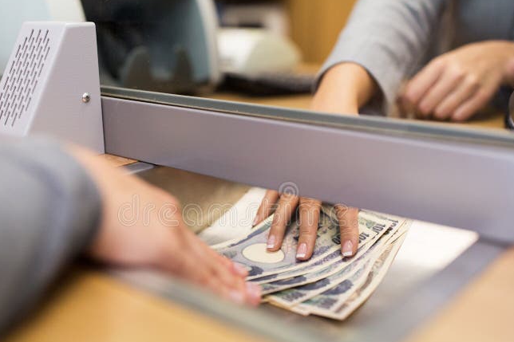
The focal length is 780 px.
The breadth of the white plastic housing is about 4.2 in.
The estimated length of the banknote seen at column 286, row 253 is 6.4 in.
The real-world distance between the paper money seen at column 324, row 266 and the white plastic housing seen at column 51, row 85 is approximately 11.7 in.
